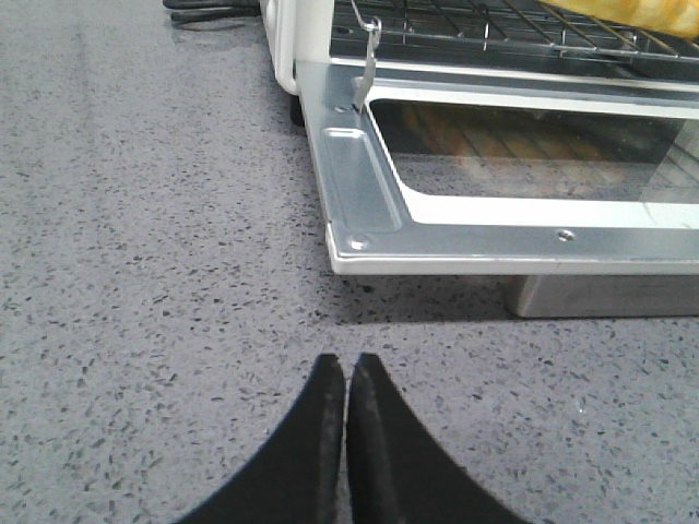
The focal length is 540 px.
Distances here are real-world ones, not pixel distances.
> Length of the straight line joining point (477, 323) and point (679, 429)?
around 2.7 inches
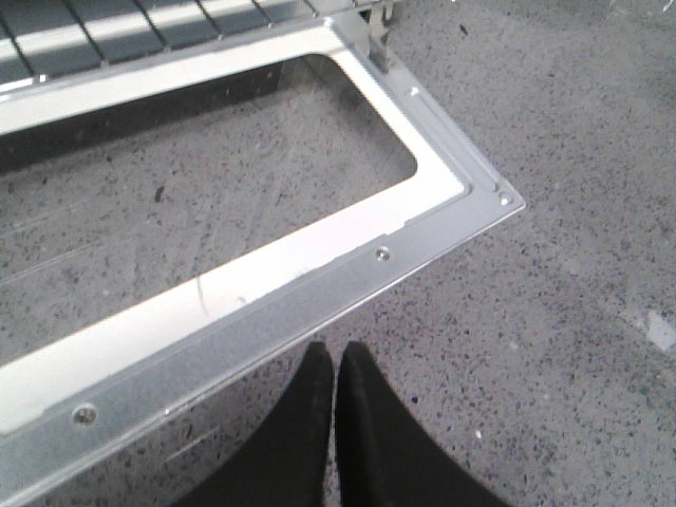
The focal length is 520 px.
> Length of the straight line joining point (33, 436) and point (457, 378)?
around 6.4 inches
